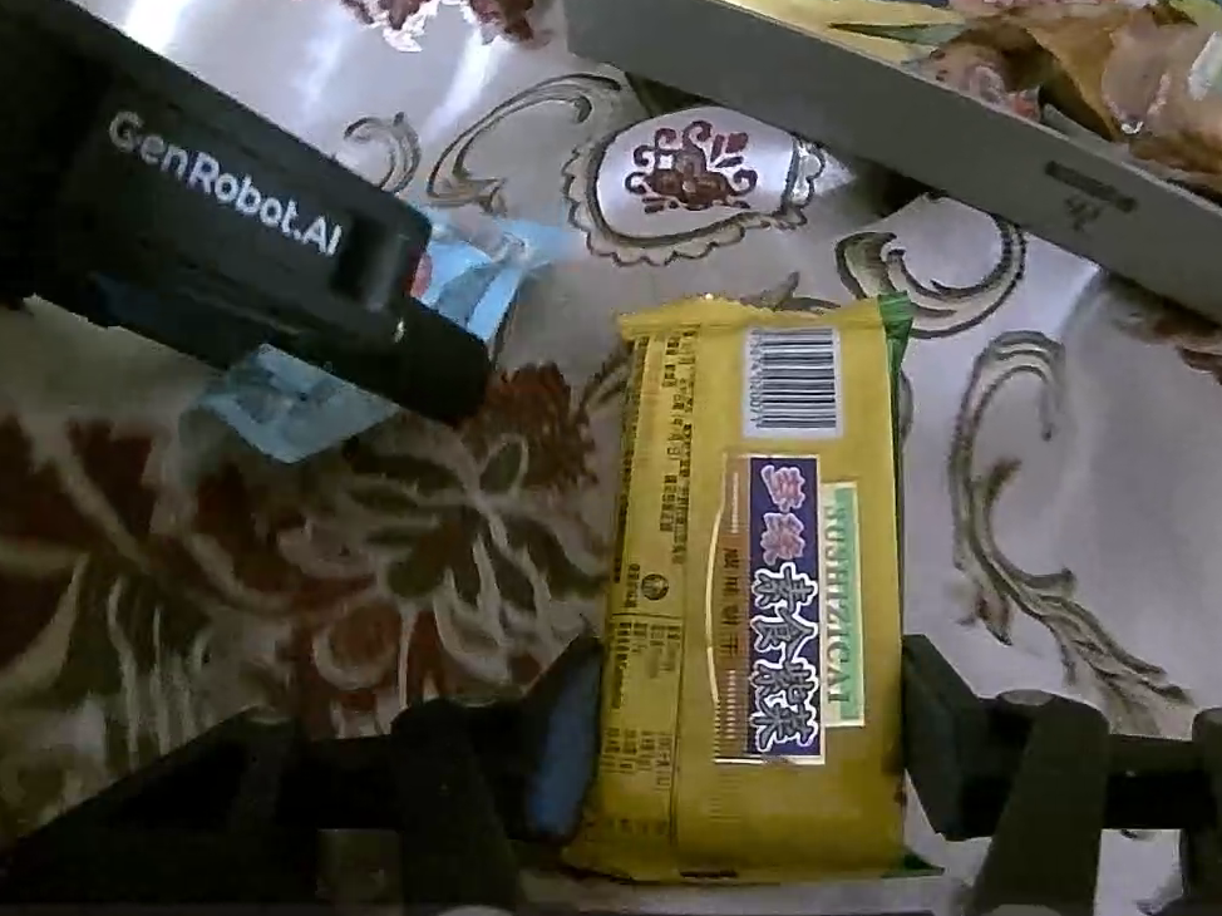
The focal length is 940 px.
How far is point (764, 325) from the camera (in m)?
0.161
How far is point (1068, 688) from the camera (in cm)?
18.9
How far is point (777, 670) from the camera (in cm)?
13.3
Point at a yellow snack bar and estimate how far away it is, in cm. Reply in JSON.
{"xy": [750, 694], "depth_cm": 13.2}
